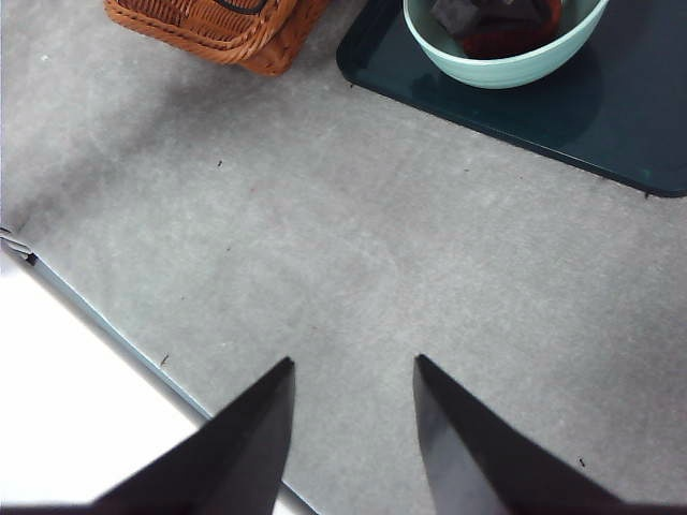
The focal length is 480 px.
the teal bowl located at (495, 74) approach depth from the jaw tips (centimeters) ... 19.1
the dark green tray located at (607, 115) approach depth from the jaw tips (centimeters) ... 20.0
in-plane offset from the tool axis to the dark green tray located at (607, 115) (centimeters; positive means left and down) ... [-15.3, -4.5]
the teal bowl located at (495, 74) left or right of hand ... right
